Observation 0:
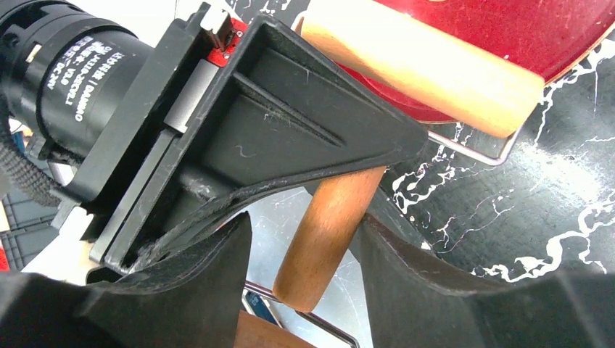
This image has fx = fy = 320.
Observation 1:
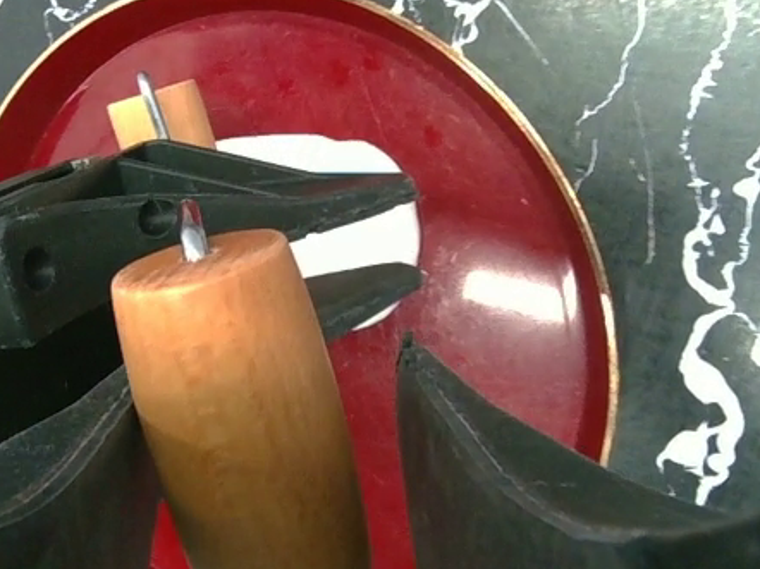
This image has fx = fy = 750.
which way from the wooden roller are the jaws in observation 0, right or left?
left
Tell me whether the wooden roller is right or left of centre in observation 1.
left
